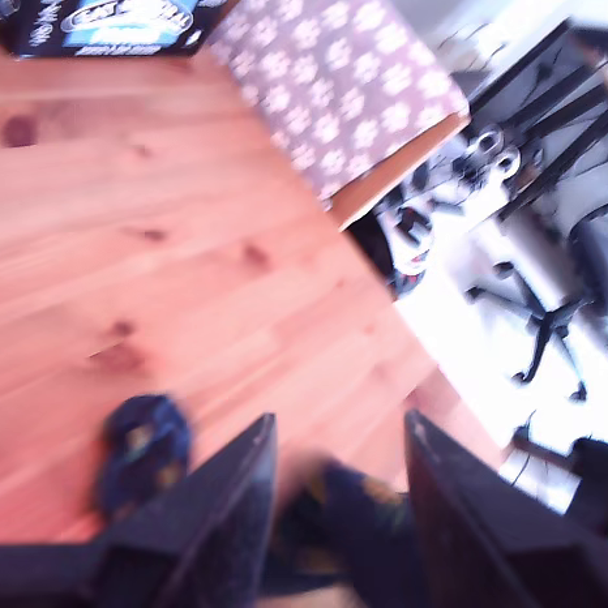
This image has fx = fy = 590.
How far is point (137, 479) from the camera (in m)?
0.39
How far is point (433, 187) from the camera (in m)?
1.71
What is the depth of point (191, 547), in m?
0.08
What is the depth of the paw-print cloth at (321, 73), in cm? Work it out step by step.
Actual span ≈ 20.2 cm
Endpoints: (264, 112), (403, 19)
Apparent span = √((403 - 264)² + (112 - 19)²) = 167 px
Depth = focal length · actual span / apparent span = 590 · 20.2 / 167 = 71.4 cm
